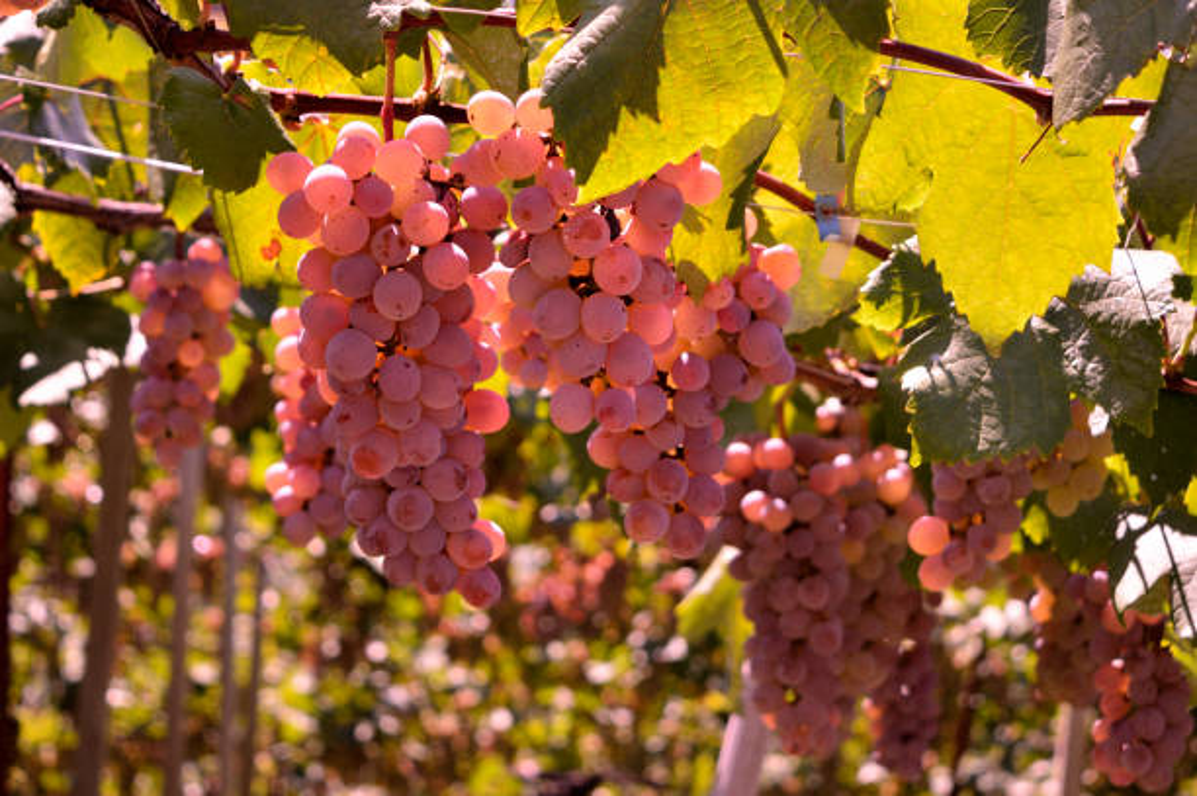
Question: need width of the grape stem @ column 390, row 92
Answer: 0.4 cm

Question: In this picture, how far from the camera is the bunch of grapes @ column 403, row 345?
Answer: 70.0 cm

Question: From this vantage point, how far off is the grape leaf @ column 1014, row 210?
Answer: 70.1 cm

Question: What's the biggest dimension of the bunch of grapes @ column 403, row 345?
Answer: 17.5 cm

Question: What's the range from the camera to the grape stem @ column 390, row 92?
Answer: 69.7 cm

